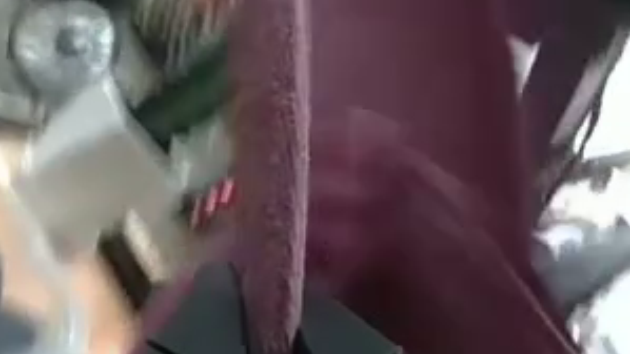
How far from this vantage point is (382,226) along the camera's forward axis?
0.151 meters

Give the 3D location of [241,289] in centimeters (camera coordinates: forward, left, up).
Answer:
(9.1, 1.0, -1.5)

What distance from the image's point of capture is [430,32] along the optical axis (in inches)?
6.65

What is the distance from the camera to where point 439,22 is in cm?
17.1

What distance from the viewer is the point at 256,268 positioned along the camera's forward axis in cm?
8.8

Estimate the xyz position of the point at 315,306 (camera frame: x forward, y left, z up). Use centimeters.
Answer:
(8.9, 0.0, -1.7)

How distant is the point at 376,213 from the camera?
150 millimetres

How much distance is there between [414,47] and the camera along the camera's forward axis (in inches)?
6.52

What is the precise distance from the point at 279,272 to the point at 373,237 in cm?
6.6

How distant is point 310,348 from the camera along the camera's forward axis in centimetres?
7.8

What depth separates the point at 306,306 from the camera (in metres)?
0.088

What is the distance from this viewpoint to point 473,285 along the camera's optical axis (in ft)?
0.517

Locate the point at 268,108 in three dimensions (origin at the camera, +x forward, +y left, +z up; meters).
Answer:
(0.092, 0.007, 0.009)
